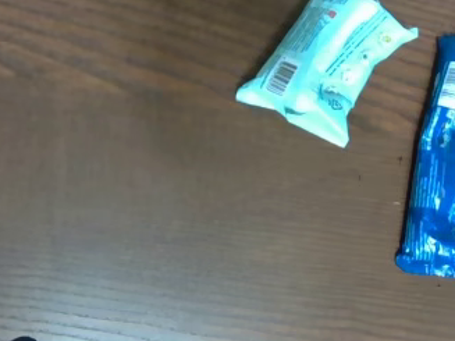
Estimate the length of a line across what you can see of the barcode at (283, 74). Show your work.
Actual size ≈ 2.5 cm
Edges: (274, 93), (290, 61)
Size in pixels = sqrt((290 - 274)^2 + (93 - 61)^2) = 36 px
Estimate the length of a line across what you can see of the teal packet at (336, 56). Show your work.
Actual size ≈ 10.5 cm
Edges: (289, 121), (378, 1)
Size in pixels = sqrt((378 - 289)^2 + (121 - 1)^2) = 149 px
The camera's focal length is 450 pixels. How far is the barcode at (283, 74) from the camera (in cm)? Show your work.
Depth = focal length * actual size / size in pixels = 450 * 2.5 / 36 = 31.2 cm
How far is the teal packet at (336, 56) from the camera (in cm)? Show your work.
Depth = focal length * actual size / size in pixels = 450 * 10.5 / 149 = 31.7 cm
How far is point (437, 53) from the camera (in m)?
0.369
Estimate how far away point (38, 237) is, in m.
0.305
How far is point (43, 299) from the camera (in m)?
0.305
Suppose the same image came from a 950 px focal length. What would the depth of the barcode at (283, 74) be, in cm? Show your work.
Depth = focal length * actual size / size in pixels = 950 * 2.5 / 36 = 66.0 cm
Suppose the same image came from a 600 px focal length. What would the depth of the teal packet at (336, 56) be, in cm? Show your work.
Depth = focal length * actual size / size in pixels = 600 * 10.5 / 149 = 42.3 cm
